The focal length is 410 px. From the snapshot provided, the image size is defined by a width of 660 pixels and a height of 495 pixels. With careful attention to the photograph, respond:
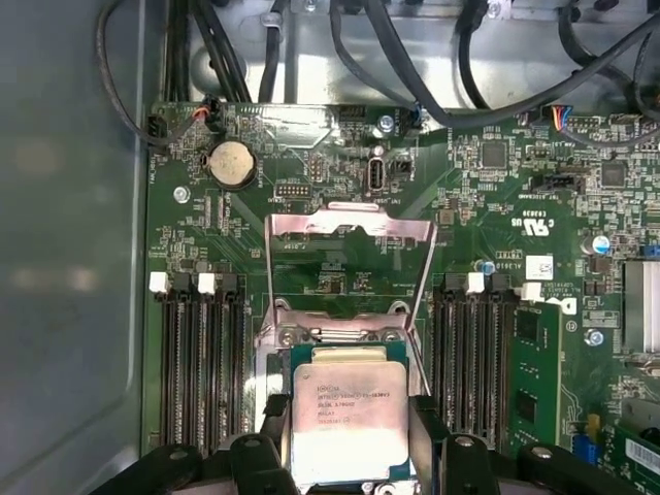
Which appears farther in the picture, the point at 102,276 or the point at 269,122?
the point at 269,122

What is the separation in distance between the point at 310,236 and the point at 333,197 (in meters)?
0.021

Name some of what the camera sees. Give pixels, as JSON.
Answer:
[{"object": "cpu cover", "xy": [351, 218]}]

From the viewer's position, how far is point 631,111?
0.198 m

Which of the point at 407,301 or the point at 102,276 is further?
the point at 407,301

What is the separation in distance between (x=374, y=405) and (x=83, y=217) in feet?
0.414

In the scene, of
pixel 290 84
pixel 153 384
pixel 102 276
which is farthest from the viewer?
pixel 290 84

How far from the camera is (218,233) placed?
190mm

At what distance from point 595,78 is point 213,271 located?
21.3 centimetres

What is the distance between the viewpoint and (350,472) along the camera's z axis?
151 mm

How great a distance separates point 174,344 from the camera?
186mm

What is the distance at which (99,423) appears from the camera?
6.15 inches

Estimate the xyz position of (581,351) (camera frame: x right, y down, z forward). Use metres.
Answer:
(0.120, 0.047, 0.191)

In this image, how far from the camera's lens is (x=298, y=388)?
0.499ft

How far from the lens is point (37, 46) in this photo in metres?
0.120

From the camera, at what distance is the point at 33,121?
118mm

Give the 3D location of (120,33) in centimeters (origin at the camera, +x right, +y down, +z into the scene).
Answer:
(-8.5, -9.0, 16.6)

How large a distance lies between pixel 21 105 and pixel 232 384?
13.2cm
